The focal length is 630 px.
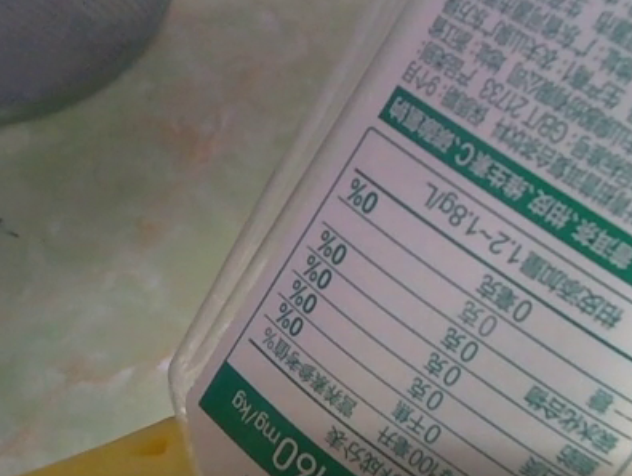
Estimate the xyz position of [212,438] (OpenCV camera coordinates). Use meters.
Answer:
(-0.011, 0.022, 0.071)

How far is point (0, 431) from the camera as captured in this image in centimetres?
23.5

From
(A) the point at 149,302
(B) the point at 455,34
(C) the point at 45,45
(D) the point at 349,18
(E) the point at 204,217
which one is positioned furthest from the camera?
(D) the point at 349,18

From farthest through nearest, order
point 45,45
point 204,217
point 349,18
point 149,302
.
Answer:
1. point 349,18
2. point 204,217
3. point 149,302
4. point 45,45

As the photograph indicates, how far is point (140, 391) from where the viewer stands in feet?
0.835

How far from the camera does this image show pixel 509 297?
5.8 centimetres

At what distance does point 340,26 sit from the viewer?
1.171ft

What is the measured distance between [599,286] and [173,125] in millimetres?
266

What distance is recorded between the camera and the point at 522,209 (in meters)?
0.057

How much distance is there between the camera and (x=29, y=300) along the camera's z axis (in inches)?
9.95

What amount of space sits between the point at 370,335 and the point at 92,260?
0.737 feet

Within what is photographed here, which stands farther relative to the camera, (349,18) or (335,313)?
(349,18)

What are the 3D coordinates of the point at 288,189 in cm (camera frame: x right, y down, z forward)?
(-0.3, -0.5, 6.4)

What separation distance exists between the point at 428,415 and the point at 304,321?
0.015 meters

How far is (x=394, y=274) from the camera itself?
0.061 meters

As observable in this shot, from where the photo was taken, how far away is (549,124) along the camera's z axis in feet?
0.181

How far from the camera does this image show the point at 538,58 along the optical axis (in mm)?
55

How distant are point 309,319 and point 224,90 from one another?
0.879 ft

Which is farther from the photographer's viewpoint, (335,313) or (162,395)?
(162,395)

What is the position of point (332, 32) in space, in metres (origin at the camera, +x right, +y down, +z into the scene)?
(0.010, -0.116, 0.353)

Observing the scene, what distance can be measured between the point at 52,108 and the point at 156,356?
0.379 ft

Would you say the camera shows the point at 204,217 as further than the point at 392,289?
Yes

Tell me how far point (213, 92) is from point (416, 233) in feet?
0.884
